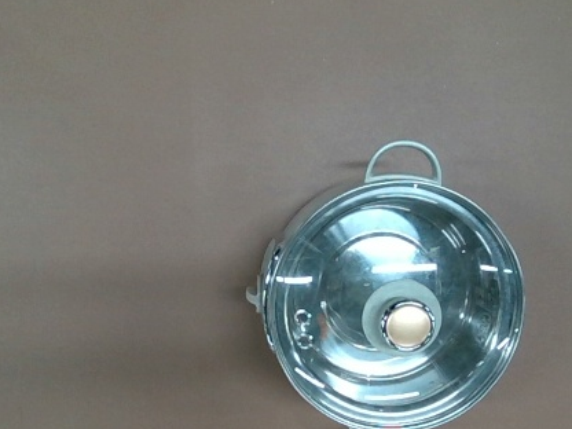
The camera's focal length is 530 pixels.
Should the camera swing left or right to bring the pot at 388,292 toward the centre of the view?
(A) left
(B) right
B
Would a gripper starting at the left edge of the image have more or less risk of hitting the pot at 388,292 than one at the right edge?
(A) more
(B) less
B
